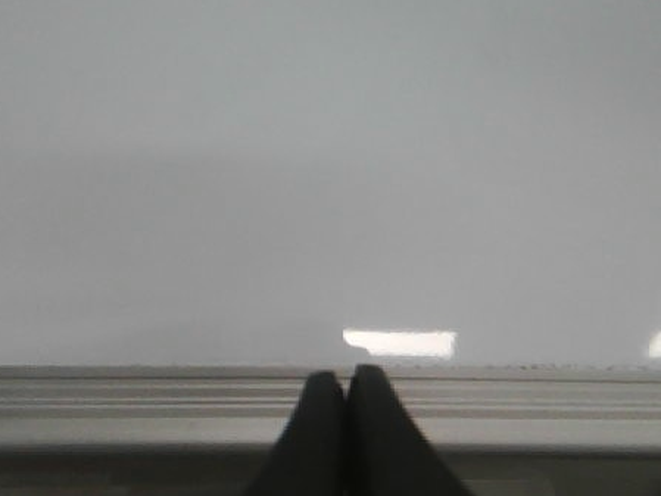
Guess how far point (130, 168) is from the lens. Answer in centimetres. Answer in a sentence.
The range from the camera to point (130, 168) is 18.2 centimetres.
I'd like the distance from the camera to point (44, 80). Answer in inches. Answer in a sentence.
Point (44, 80) appears at a camera distance of 7.1 inches.
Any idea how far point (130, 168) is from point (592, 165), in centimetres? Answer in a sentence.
The distance separating point (130, 168) and point (592, 165) is roughly 12.0 centimetres.
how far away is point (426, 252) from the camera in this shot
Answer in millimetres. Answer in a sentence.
The camera sees point (426, 252) at a depth of 185 millimetres.
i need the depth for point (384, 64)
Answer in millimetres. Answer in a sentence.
From the lens, point (384, 64) is about 187 millimetres away.
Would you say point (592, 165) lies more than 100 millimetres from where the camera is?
Yes
